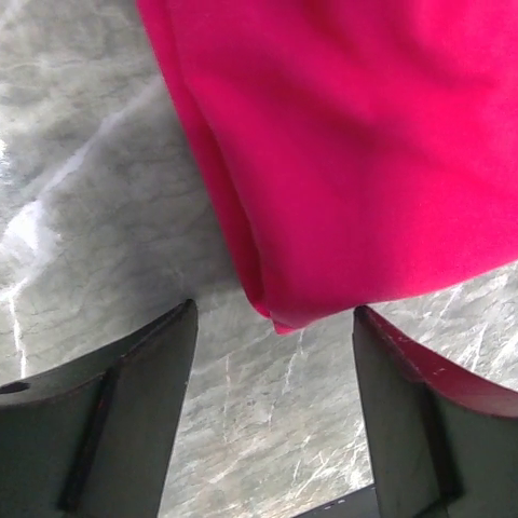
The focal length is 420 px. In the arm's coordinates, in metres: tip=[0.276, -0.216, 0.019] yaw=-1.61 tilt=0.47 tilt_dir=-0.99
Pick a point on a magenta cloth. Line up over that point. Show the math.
Magenta cloth: at (390, 148)
Going straight down, the gripper lands at: (272, 311)
Offset right in the picture ≈ 0.036 m
Offset up in the picture ≈ 0.056 m
Picture right, in the arm's axes = (cos(yaw), sin(yaw)) = (cos(-1.61), sin(-1.61)) = (-0.039, -0.999)
Picture up, in the arm's axes = (-sin(yaw), cos(yaw)) = (0.999, -0.039)
Move = offset right * picture right + offset up * picture up = 0.036 * (-0.039, -0.999) + 0.056 * (0.999, -0.039) = (0.055, -0.038) m
Target = tip + move = (0.276, -0.216) + (0.055, -0.038) = (0.331, -0.254) m
Distance to move = sqrt(0.055^2 + (-0.038)^2) = 0.067 m
Lined up already (within 0.02 m)? 0.067 >= 0.02, so no
